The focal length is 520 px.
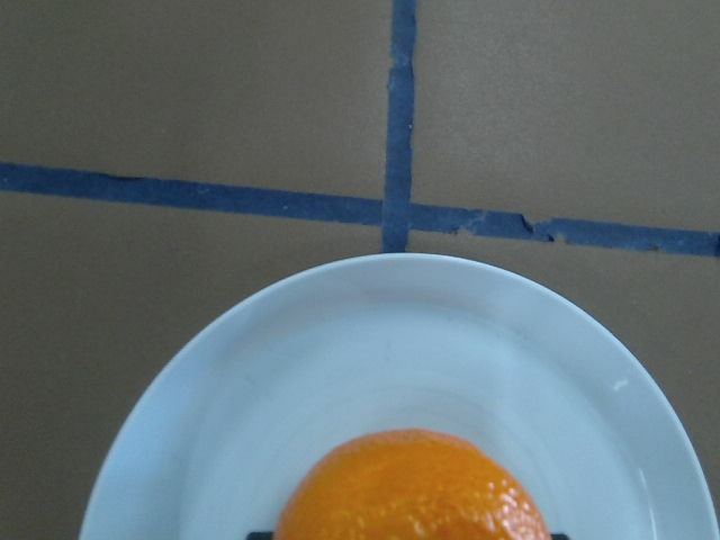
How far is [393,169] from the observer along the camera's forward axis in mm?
196

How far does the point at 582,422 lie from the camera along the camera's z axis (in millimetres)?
180

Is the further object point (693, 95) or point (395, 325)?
point (693, 95)

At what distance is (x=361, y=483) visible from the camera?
0.463 feet

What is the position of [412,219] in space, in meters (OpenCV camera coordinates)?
(0.019, -0.018, 0.194)

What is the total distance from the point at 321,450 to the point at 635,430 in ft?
0.35

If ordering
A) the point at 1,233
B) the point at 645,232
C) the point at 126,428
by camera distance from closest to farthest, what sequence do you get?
the point at 126,428, the point at 1,233, the point at 645,232

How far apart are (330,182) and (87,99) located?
0.305 ft

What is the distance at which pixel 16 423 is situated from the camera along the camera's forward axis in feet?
0.56

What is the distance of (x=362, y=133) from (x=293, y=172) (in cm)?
3.1

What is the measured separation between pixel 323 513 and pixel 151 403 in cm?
6.4

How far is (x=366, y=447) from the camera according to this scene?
156 mm

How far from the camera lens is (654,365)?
0.634 ft

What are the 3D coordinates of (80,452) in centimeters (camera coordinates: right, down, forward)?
(-9.3, 6.1, 17.1)

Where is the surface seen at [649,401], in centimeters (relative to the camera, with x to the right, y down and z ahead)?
(9.7, 4.5, 17.5)

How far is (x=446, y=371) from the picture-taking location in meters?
0.18

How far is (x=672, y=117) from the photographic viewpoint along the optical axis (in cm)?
21.3

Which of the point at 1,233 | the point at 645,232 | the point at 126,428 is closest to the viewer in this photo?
the point at 126,428

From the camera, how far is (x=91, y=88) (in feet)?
0.62

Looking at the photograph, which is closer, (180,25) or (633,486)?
(633,486)

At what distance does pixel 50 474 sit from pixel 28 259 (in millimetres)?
72

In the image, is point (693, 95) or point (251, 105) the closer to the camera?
point (251, 105)

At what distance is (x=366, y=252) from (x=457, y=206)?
39mm
